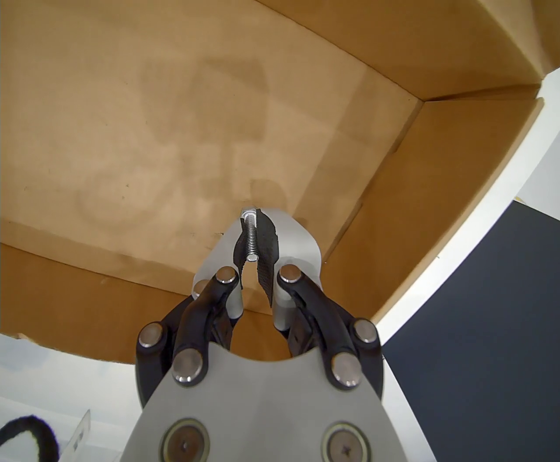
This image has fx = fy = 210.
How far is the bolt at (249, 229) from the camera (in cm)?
12.7
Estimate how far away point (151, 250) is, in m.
0.16
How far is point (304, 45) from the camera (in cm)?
10.8
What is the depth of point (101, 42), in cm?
10.1
